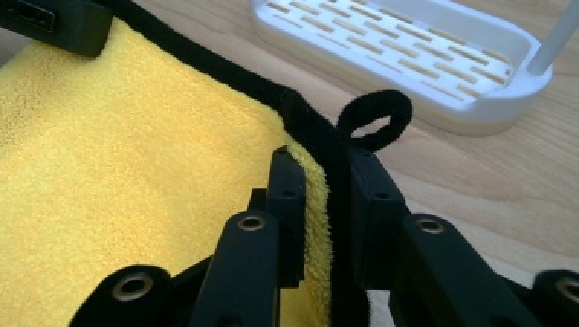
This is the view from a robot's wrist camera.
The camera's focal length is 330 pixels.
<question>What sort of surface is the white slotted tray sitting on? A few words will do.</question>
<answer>light wood-grain surface</answer>
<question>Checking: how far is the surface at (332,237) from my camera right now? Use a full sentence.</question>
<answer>The surface at (332,237) sits 8.8 cm from the camera.</answer>
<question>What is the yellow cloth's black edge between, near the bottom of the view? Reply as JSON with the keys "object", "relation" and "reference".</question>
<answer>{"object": "black edge of the yellow cloth", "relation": "between", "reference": "gripper jaws"}</answer>
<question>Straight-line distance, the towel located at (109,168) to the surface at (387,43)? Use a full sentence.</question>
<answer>The distance of the towel located at (109,168) from the surface at (387,43) is about 15.2 cm.</answer>
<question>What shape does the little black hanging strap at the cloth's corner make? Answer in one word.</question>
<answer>loop</answer>
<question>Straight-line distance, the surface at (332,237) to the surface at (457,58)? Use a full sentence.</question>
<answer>The direct distance between the surface at (332,237) and the surface at (457,58) works out to 14.0 cm.</answer>
